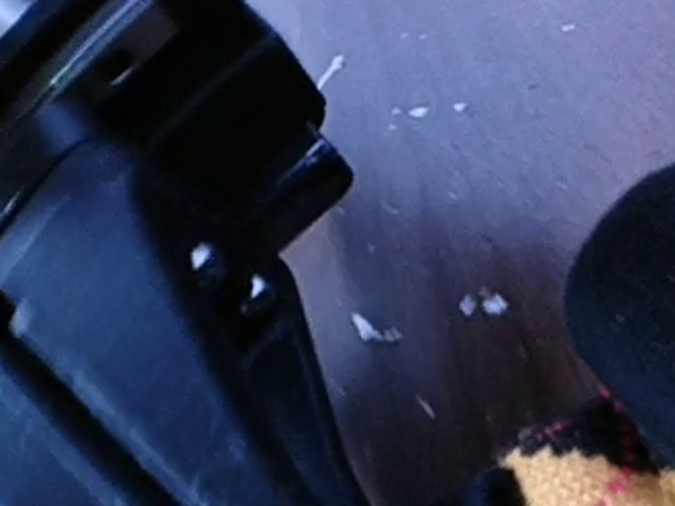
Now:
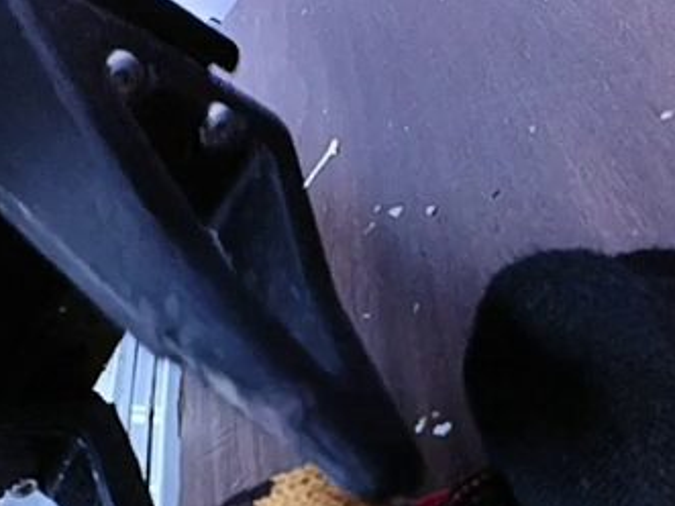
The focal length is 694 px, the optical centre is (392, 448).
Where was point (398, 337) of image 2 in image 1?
[433, 226]
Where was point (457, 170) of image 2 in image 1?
[487, 69]
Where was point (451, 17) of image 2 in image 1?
out of view
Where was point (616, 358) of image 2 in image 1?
moved
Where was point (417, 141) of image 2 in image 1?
[436, 48]
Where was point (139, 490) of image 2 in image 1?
moved
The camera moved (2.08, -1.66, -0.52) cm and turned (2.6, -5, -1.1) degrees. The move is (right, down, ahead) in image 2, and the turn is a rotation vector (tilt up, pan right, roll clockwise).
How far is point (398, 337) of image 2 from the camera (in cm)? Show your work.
Same point in image 1: (433, 226)
Lens distortion: too large to triangulate
Depth by eye ~ 14.9 cm
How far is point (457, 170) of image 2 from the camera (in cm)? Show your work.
Same point in image 1: (487, 69)
Lens distortion: too large to triangulate
Depth by eye ~ 14.7 cm
